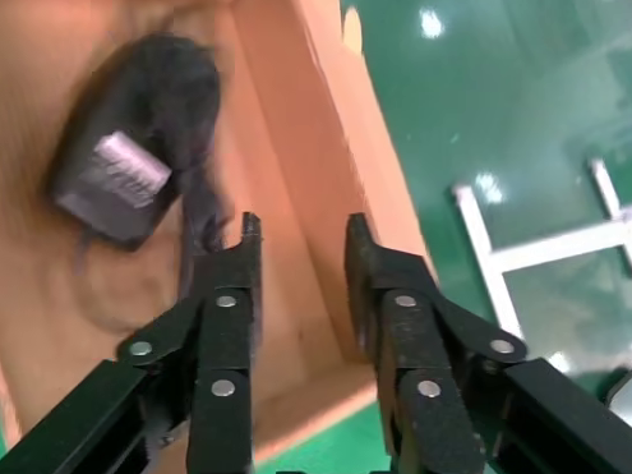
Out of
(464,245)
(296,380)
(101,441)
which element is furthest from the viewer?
(464,245)

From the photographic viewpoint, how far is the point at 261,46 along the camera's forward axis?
324 millimetres

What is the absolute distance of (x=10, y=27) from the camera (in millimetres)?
246

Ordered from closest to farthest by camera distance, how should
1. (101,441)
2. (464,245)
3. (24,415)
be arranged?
1. (101,441)
2. (24,415)
3. (464,245)

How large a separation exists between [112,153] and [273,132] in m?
0.116

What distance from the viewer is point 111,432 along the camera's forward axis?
0.081 metres

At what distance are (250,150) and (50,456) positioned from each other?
10.21 inches

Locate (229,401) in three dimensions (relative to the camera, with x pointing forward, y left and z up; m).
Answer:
(0.082, 0.013, -0.024)

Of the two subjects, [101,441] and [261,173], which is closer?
[101,441]

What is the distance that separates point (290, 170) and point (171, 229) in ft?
0.279

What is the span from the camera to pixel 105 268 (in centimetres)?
24.8

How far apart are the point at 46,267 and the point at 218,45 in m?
0.167

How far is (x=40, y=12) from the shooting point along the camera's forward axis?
257mm

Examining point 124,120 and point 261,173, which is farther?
point 261,173

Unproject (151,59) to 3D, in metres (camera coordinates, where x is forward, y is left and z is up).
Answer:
(0.260, 0.079, 0.085)

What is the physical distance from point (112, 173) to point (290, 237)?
0.117m

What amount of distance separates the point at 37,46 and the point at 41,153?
0.181 feet

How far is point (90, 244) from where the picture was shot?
9.70 inches

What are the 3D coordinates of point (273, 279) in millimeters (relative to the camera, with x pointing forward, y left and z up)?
(306, 24, -23)

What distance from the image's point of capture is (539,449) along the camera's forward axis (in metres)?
0.090

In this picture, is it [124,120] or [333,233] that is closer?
[124,120]

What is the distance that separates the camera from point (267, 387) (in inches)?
11.19

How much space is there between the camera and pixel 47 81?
0.252m
